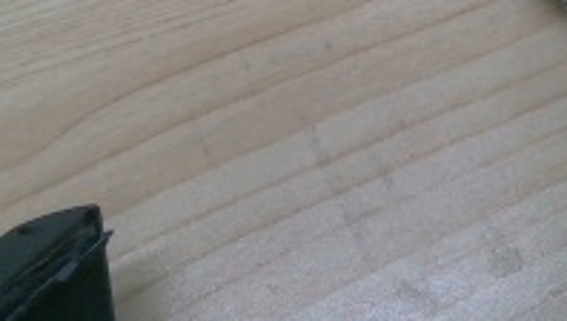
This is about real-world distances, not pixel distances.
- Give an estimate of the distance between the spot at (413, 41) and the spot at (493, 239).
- 1.8 in
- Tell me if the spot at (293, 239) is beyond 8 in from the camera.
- No
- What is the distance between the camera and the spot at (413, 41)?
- 5.1 in
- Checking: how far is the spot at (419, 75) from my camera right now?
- 4.9 in
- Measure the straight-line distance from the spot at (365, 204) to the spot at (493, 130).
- 1.2 in
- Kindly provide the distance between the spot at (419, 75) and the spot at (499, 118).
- 0.7 in
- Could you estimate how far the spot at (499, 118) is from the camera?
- 4.7 in
